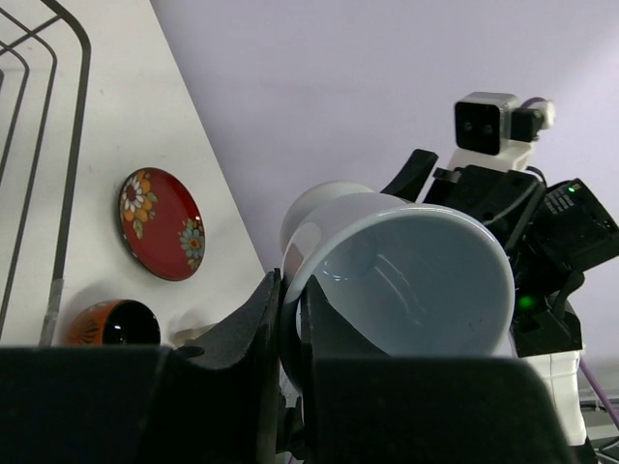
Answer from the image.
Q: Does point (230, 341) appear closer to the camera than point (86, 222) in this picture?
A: Yes.
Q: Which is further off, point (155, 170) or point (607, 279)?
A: point (607, 279)
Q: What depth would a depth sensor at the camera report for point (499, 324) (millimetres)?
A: 147
